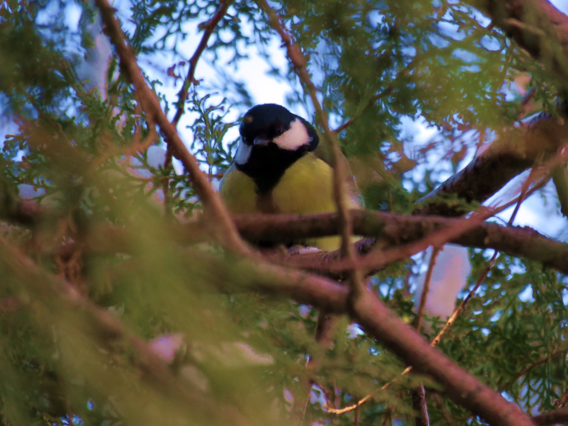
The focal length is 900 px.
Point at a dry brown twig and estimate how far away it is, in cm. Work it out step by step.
Pixel: (476, 287)
Endpoints: (347, 412), (562, 153)
Apparent span = √((562 - 347)² + (412 - 153)²) = 337 px
Real span ≈ 13.9 cm
Depth = focal length × real span / apparent span = 900 × 13.9 / 337 = 37.1 cm
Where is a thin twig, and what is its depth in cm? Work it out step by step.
Pixel: (425, 288)
Endpoints: (416, 328), (436, 246)
Apparent span = √((436 - 416)² + (328 - 246)²) = 84 px
Real span ≈ 3.6 cm
Depth = focal length × real span / apparent span = 900 × 3.6 / 84 = 38.6 cm
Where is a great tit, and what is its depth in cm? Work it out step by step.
Pixel: (282, 170)
Endpoints: (240, 125), (339, 246)
Apparent span = √((339 - 240)² + (246 - 125)²) = 156 px
Real span ≈ 8.0 cm
Depth = focal length × real span / apparent span = 900 × 8.0 / 156 = 46.2 cm
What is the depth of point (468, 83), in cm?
29.1
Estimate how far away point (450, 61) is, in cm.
29.3
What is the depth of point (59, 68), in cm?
29.3
